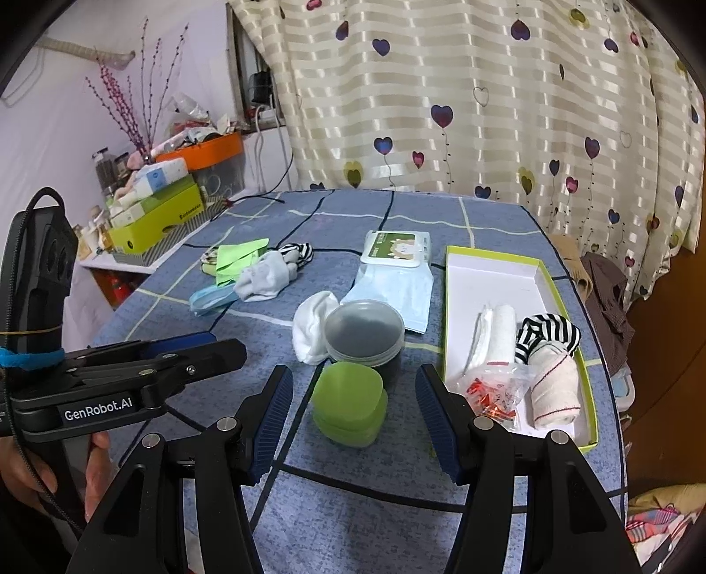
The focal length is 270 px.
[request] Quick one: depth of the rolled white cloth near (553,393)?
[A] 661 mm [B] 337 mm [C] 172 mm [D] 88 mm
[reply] [C] 172 mm
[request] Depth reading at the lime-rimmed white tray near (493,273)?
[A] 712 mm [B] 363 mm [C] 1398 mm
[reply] [B] 363 mm
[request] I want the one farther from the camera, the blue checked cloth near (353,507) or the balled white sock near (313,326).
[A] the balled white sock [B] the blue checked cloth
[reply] [A] the balled white sock
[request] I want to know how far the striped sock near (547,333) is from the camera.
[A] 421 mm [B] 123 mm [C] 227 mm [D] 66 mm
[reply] [C] 227 mm
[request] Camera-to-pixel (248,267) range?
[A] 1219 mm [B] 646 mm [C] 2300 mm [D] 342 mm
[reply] [D] 342 mm
